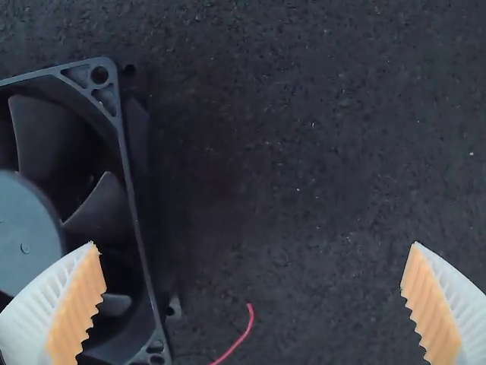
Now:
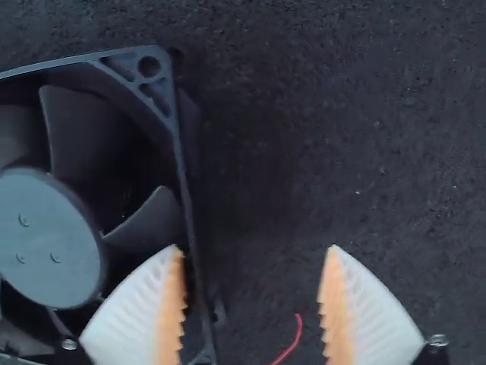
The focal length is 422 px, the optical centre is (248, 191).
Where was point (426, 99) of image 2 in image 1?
[361, 100]
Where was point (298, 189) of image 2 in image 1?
[244, 188]
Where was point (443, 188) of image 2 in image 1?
[384, 182]
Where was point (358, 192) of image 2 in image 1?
[298, 189]
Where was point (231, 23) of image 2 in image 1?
[180, 41]
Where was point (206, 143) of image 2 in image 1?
[160, 149]
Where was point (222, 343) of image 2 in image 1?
[184, 339]
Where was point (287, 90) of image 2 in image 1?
[230, 98]
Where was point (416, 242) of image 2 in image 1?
[361, 236]
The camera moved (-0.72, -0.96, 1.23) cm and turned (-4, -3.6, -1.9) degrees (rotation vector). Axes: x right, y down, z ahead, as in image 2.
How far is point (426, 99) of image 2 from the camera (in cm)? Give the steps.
In image 1: (361, 100)
Lens distortion: too large to triangulate
Depth ≈ 10.9 cm
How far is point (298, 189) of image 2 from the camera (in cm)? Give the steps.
In image 1: (244, 188)
Lens distortion: small
Corrected for the turn = (244, 188) rotated by (4, 3.6, 1.9) degrees = (271, 159)
Shift in y = 159 − 189 = -30 px
Pixels from centre = 159 − 191 = -32 px
Depth = (focal length × move down − pixels from centre × move ahead) ÷ shift = (422 × (-0.96) − (-32) × 1.23) ÷ (-30) = (-405.12 − (-39.36)) ÷ (-30) = -365.76 ÷ (-30) = 12.2 cm
